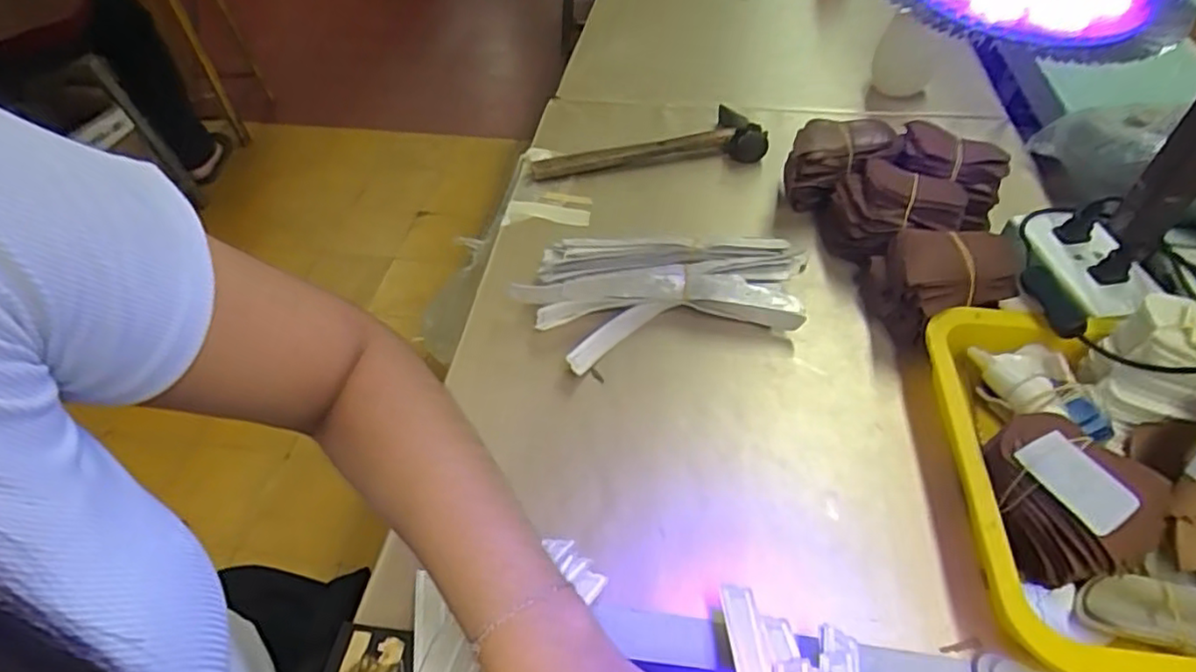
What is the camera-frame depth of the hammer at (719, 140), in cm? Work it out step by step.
Edge pixels: (529, 164), (768, 143)
Physical size across the line of sight ≈ 25.9 cm
Size in pixels = √((768 - 529)² + (164 - 143)²) = 240 px
Focal length ≈ 650 px
Distance from the camera = focal length × physical size / size in pixels = 650 × 25.9 / 240 = 70.1 cm
